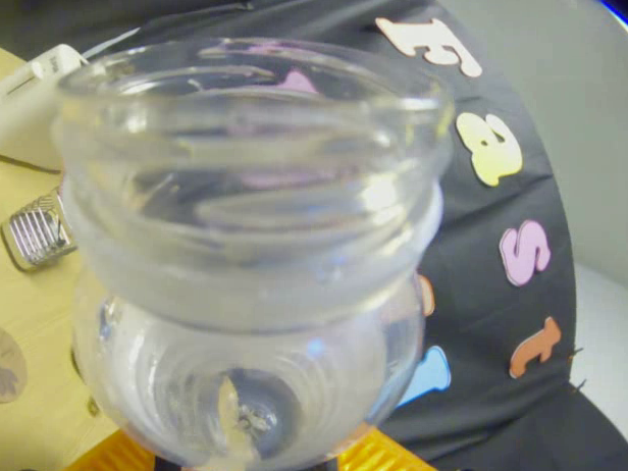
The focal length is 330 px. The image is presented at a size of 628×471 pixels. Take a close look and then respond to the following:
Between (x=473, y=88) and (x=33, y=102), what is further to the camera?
(x=473, y=88)

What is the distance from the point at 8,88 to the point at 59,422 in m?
0.488

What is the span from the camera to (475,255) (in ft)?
2.873

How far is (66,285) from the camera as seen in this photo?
36.4 centimetres

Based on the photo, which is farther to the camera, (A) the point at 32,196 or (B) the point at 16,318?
(A) the point at 32,196

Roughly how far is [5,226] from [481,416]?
4.284 ft

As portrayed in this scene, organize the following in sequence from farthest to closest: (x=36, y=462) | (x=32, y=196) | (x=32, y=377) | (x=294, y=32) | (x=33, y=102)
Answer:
1. (x=294, y=32)
2. (x=32, y=196)
3. (x=33, y=102)
4. (x=32, y=377)
5. (x=36, y=462)

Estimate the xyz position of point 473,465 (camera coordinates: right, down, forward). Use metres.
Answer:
(0.582, 0.803, 0.741)

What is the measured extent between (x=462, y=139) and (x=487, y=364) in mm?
775

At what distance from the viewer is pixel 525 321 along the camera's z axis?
916mm

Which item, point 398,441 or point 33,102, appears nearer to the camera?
point 33,102

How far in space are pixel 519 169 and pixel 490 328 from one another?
58.1 centimetres

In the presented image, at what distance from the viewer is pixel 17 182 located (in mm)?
335

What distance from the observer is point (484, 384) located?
2.892 feet

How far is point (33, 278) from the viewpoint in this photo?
0.296 m

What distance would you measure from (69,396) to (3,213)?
0.904 feet

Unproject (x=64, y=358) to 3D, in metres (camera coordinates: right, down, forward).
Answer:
(-0.289, 0.160, 0.286)

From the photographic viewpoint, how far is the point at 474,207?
2.886 ft

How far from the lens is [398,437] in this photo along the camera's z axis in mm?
804

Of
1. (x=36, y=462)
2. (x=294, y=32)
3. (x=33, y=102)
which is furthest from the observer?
(x=294, y=32)

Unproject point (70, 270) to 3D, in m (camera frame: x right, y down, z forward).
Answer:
(-0.350, 0.049, 0.391)

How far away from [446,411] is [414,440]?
0.470ft

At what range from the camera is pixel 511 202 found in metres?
0.914
